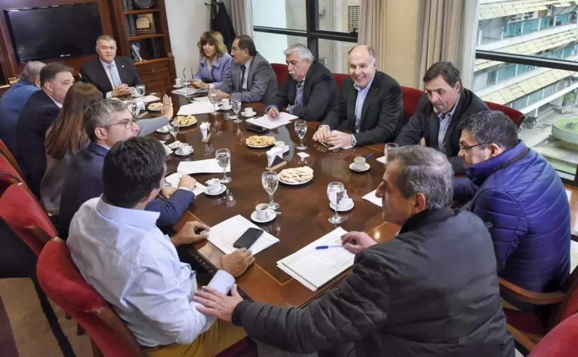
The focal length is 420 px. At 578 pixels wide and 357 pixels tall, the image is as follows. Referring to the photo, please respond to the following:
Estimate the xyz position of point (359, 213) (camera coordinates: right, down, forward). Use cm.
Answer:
(30, 15, 175)

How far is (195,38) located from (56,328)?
16.5 ft

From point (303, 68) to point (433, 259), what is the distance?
251 centimetres

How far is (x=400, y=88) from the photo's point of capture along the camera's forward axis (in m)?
2.82

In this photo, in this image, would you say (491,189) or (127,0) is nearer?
(491,189)

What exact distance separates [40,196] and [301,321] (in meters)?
2.10

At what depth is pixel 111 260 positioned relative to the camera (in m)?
1.21

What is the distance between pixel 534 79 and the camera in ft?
12.5

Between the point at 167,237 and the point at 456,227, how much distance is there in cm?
94

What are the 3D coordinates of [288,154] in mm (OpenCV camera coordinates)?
(-5, -136, 2377)

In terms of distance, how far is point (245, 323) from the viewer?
1259 millimetres

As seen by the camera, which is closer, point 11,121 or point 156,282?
point 156,282

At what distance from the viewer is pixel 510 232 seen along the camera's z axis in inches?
58.6

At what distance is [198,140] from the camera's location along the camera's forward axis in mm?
2662

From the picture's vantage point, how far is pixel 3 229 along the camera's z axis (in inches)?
95.8

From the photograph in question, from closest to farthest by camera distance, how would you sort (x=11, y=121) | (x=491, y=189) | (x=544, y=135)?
(x=491, y=189) → (x=11, y=121) → (x=544, y=135)

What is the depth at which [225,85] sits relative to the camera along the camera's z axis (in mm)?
4172

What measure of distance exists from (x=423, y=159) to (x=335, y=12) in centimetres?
450

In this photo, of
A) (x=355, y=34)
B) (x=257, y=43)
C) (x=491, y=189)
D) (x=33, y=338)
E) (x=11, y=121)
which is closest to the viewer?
(x=491, y=189)

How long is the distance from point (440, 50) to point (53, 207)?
10.7 ft

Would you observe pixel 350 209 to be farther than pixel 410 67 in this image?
No

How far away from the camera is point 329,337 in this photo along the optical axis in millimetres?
1126

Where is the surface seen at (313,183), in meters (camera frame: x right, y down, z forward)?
(0.12, 0.02, 2.03)
